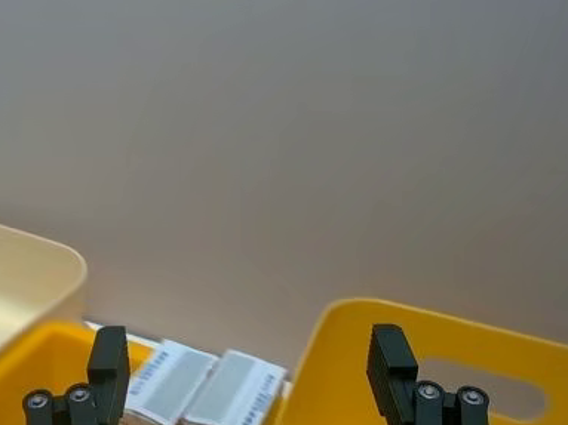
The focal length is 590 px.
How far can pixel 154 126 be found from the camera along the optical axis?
42.8cm

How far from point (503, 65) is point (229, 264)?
23.2 cm

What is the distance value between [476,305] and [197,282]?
0.682ft

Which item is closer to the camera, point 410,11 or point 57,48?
point 410,11

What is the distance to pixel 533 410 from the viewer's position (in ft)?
1.287

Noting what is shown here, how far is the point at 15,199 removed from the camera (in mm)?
488

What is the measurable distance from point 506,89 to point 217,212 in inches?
8.27

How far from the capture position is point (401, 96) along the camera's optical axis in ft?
1.234

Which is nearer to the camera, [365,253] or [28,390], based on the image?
[28,390]

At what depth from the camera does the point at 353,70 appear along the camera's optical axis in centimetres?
37.8

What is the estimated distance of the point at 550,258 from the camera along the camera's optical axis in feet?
1.277

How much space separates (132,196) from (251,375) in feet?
0.671

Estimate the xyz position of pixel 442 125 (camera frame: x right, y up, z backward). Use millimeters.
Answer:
(97, 54, -376)

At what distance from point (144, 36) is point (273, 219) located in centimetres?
16.0

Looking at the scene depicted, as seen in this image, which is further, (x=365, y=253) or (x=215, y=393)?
(x=365, y=253)

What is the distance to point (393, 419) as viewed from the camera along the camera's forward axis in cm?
15.1

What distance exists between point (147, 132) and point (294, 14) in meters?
0.139

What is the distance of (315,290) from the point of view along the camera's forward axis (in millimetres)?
442

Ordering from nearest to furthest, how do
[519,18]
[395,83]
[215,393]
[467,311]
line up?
[215,393] → [519,18] → [395,83] → [467,311]

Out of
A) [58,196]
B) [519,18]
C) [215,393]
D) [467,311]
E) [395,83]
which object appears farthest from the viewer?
[58,196]

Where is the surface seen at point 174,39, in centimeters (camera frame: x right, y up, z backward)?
(-7.6, 12.0, -40.0)

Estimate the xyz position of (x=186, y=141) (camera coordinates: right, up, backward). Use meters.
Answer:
(-0.072, 0.052, -0.426)

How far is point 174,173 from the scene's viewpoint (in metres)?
0.438
